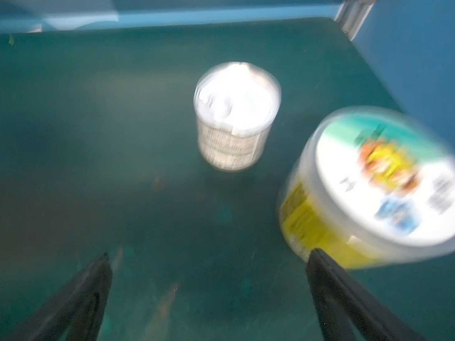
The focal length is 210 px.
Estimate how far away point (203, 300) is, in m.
0.163
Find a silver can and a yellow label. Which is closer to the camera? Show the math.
Silver can: pixel (238, 91), depth: about 20.0 cm
Yellow label: pixel (308, 234), depth: about 15.1 cm
Depths: 15.1 < 20.0
Closer: yellow label
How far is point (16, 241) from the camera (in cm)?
18.3
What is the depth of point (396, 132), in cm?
13.5
